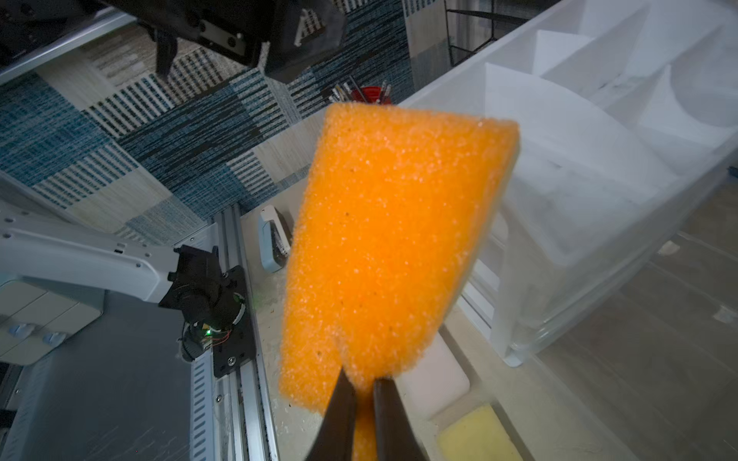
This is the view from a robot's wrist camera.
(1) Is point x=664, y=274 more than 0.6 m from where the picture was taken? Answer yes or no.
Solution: No
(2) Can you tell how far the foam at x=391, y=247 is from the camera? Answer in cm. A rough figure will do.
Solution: Roughly 9 cm
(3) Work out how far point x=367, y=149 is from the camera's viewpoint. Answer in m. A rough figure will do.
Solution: Roughly 0.10 m
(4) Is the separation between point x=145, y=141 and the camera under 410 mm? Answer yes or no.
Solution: No
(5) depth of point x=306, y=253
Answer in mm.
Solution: Roughly 102 mm
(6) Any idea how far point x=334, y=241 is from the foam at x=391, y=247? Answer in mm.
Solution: Roughly 22 mm
